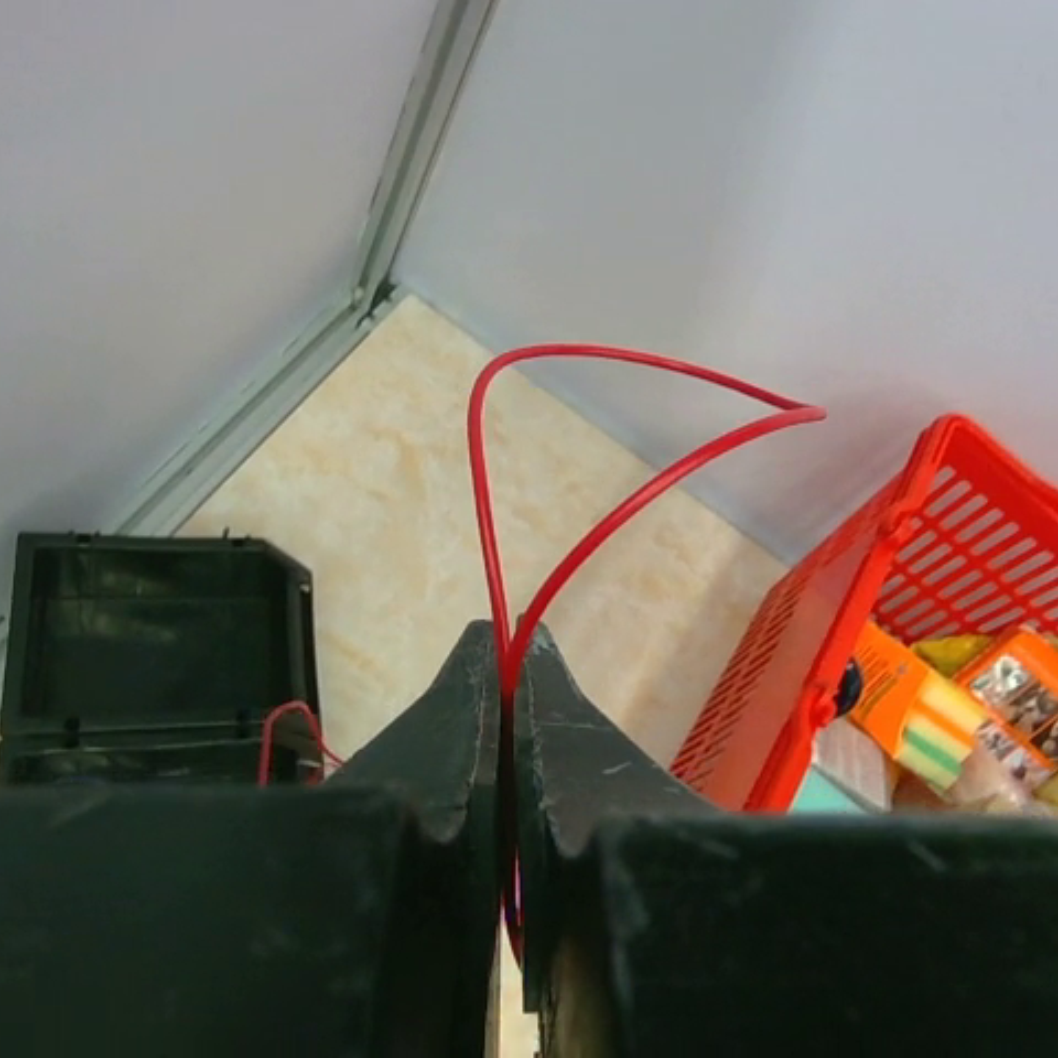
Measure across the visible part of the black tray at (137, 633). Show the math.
True span ≈ 17.6 cm
Opposite edges: (9, 634), (311, 634)
Span in the image = 311 − 9 = 302 px
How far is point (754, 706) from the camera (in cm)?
56.0
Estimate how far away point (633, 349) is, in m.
0.754
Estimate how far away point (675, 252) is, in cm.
66.9
